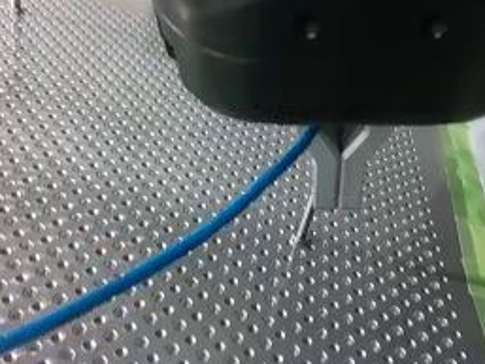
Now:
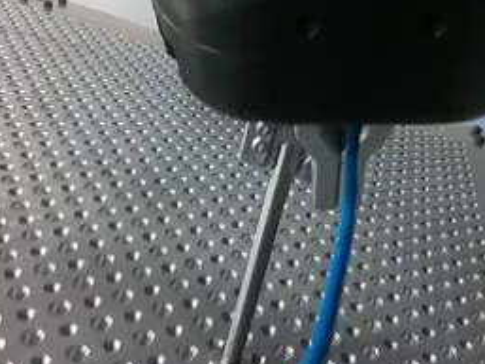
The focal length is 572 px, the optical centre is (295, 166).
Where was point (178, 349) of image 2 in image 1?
[273, 230]
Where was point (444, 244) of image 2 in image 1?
[394, 161]
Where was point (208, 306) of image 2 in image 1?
[278, 208]
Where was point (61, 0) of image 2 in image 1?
out of view
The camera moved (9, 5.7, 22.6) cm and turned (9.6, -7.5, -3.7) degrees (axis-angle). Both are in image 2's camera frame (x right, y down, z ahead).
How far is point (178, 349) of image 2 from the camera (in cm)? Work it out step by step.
Match in image 1: (273, 230)
Lens distortion: small
With the camera's turn undone = (273, 230) rotated by (-9.6, 7.5, 3.7) degrees = (341, 331)
Disparity in x = 341 - 178 = 163 px
Pixels from centre = 341 - 295 = 46 px
Depth = (focal length * move right - pixels from centre * move ahead) / disparity = (572 * 9 - 46 * 22.6) / 163 = (5148 - 1039.6) / 163 = 4108.4 / 163 = 25.2 cm
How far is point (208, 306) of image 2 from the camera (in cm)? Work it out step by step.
Match in image 1: (278, 208)
Lens distortion: small
With the camera's turn undone = (278, 208) rotated by (-9.6, 7.5, 3.7) degrees = (348, 308)
Disparity in x = 348 - 208 = 140 px
Pixels from centre = 348 - 295 = 53 px
Depth = (focal length * move right - pixels from centre * move ahead) / disparity = (572 * 9 - 53 * 22.6) / 140 = (5148 - 1197.8) / 140 = 3950.2 / 140 = 28.2 cm
